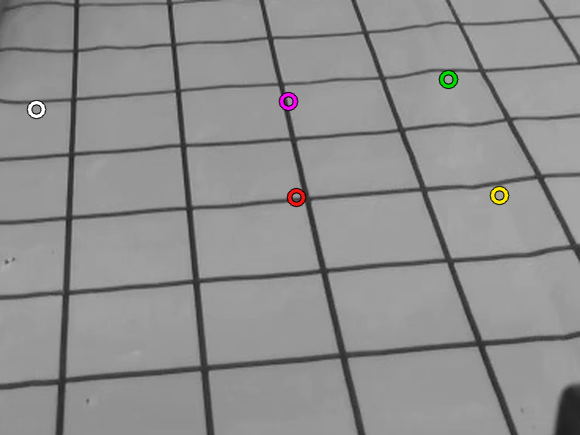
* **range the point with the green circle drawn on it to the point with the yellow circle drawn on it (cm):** 8
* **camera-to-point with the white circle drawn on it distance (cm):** 44
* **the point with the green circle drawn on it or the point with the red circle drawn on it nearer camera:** point with the red circle drawn on it
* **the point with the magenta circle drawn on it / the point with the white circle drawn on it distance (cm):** 12
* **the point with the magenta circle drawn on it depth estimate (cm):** 45
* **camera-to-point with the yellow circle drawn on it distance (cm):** 41
